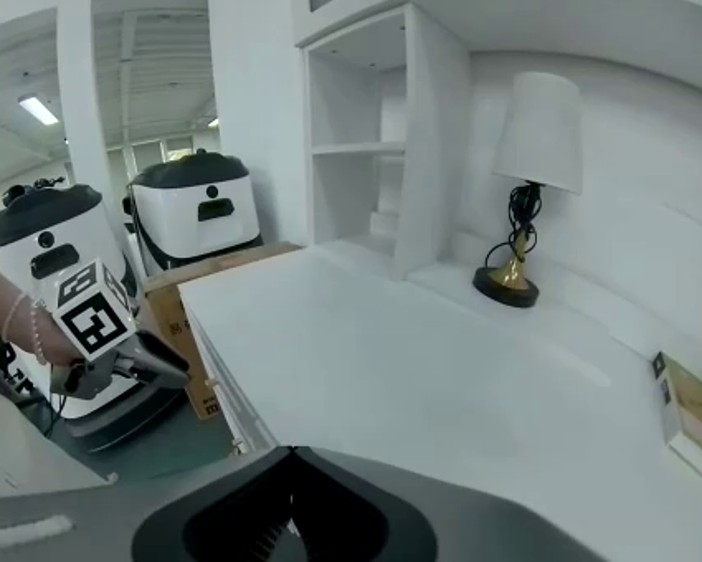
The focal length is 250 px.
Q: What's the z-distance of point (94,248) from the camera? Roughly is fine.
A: 591 mm.
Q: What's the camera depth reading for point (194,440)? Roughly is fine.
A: 774 mm.
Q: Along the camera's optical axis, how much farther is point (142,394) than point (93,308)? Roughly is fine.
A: 578 mm.
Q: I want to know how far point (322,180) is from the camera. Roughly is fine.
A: 624 mm.
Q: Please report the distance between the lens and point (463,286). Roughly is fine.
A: 496 mm.
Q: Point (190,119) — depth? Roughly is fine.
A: 4215 mm.
